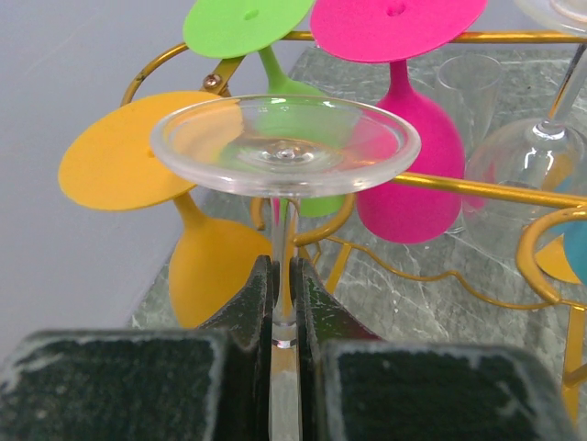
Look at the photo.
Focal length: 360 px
Of the spot at [224, 66] and the spot at [413, 385], the more remote from the camera is the spot at [224, 66].
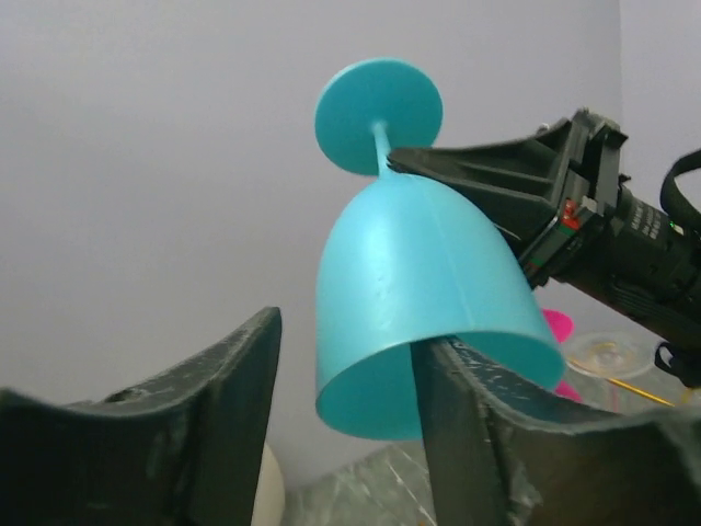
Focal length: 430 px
Of the spot at [42, 149] and the spot at [331, 502], the more remote from the camera is the spot at [331, 502].
